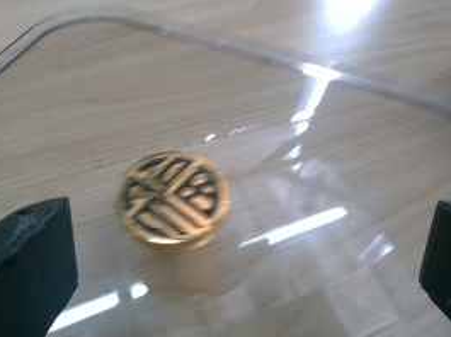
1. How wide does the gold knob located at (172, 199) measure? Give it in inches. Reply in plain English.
It measures about 1.3 inches.
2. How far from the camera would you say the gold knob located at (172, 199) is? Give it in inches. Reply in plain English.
I'd say 4.3 inches.
